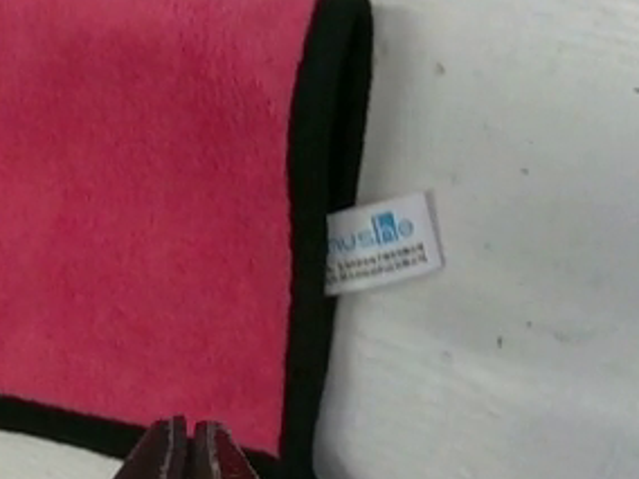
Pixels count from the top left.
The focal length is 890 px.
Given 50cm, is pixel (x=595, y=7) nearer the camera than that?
Yes
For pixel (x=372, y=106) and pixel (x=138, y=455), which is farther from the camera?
Pixel (x=372, y=106)
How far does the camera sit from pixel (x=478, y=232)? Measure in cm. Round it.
23cm
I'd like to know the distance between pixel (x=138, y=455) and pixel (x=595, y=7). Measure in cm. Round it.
15cm
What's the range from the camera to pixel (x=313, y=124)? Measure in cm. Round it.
21cm
